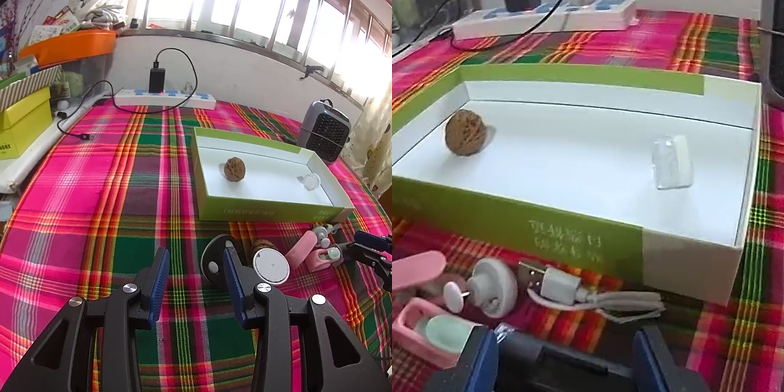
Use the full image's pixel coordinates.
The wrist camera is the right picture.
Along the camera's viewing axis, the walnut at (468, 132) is 251 millimeters out.
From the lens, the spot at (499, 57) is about 426 millimeters away.
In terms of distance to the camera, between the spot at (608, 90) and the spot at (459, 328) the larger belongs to the spot at (608, 90).
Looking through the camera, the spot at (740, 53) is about 374 millimeters away.
